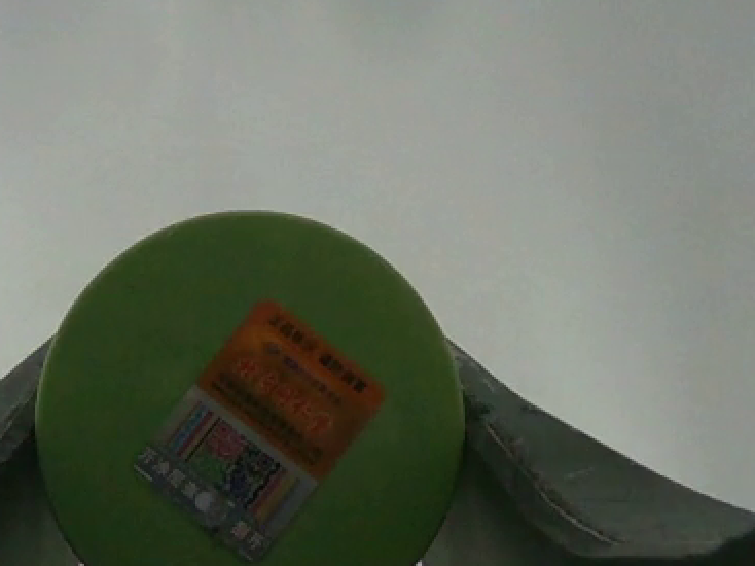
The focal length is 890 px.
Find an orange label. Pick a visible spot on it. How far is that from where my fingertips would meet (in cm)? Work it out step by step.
Where the fingertips would meet: pixel (253, 351), depth ≈ 14.9 cm
Orange label: pixel (282, 377), depth ≈ 9.8 cm
Ahead = object depth - fingertip depth = 9.8 - 14.9 = -5.1 cm
Right of the fingertips ≈ 0.3 cm
Down from the fingertips ≈ -0.3 cm
Distance = √(ahead² + right² + down²) = √((-5.1)² + 0.3² + (-0.3)²) = 5.1 cm
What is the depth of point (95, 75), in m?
0.399
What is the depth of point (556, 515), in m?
0.075
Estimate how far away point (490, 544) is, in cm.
9.4
